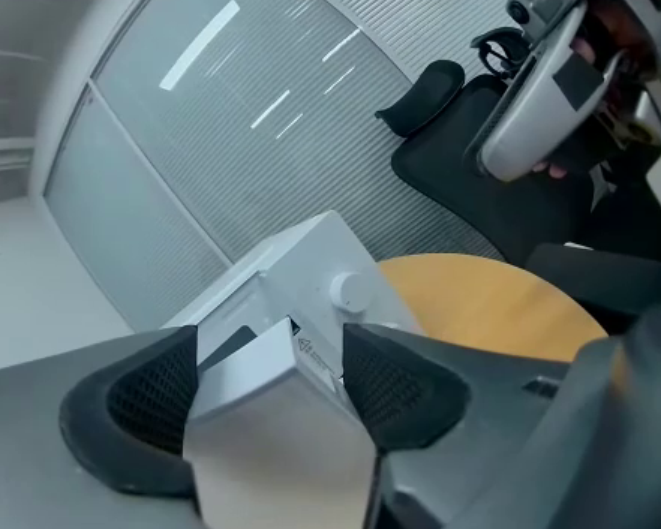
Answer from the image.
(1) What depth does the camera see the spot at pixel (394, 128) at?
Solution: Roughly 596 mm.
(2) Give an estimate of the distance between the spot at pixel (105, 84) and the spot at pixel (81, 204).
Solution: About 795 mm apart.
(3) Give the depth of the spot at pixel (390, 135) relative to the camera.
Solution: Roughly 777 mm from the viewpoint.
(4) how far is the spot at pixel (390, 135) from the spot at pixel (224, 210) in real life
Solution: About 762 mm, straight-line.
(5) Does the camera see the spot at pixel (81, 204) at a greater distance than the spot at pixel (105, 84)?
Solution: yes
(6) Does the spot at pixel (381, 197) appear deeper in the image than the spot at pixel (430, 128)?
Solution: yes
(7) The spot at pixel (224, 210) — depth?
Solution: It's roughly 903 mm from the lens.
